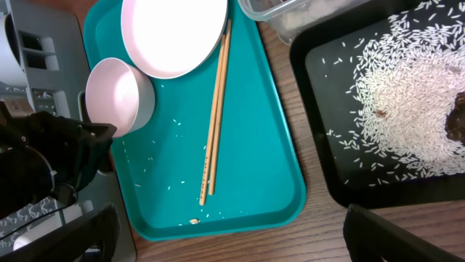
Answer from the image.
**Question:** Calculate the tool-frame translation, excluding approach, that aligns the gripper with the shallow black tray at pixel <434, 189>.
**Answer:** 196 millimetres to the right / 74 millimetres down

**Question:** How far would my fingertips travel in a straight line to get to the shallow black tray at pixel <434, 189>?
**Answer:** 237 millimetres

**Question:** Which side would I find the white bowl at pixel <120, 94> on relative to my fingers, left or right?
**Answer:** left

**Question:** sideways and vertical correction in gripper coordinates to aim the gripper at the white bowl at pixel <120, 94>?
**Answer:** 188 millimetres to the left / 39 millimetres down

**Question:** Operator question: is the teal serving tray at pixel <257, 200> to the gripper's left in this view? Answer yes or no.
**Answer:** no

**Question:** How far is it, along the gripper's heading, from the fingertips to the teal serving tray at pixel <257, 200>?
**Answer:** 174 millimetres

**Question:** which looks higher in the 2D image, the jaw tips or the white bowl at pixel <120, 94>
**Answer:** the white bowl at pixel <120, 94>

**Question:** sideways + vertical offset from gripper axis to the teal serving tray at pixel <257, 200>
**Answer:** 35 millimetres to the right / 144 millimetres down

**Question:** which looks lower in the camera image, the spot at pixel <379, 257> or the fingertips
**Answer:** the spot at pixel <379, 257>

